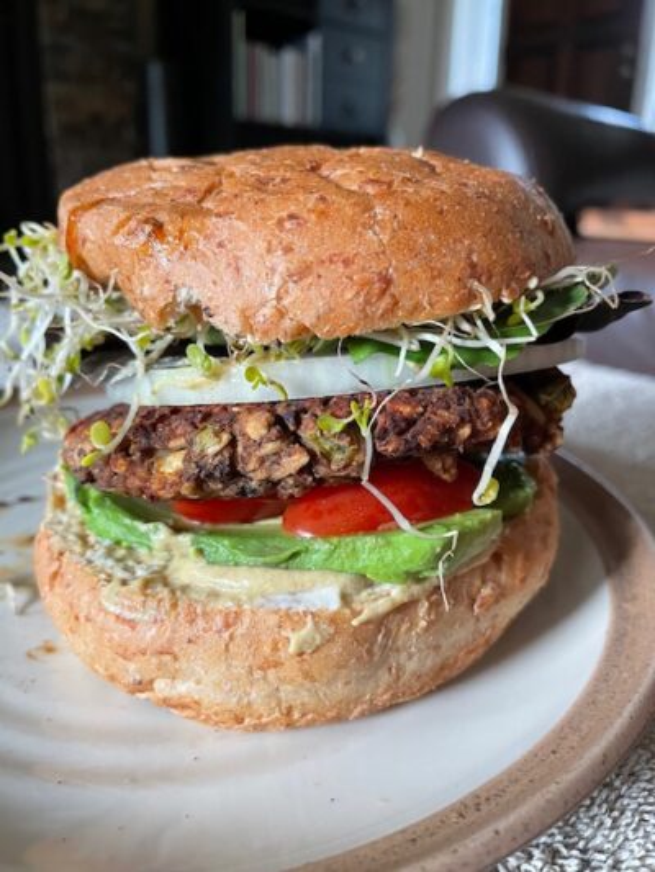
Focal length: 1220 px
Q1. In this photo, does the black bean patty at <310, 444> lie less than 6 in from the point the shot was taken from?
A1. No.

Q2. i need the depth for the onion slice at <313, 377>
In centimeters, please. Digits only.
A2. 25

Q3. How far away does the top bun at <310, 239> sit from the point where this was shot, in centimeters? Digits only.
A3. 24

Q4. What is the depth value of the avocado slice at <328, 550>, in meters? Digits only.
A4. 0.25

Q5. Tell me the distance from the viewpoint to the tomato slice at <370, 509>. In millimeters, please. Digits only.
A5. 256

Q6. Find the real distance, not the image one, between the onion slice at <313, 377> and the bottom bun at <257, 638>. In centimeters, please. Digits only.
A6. 5

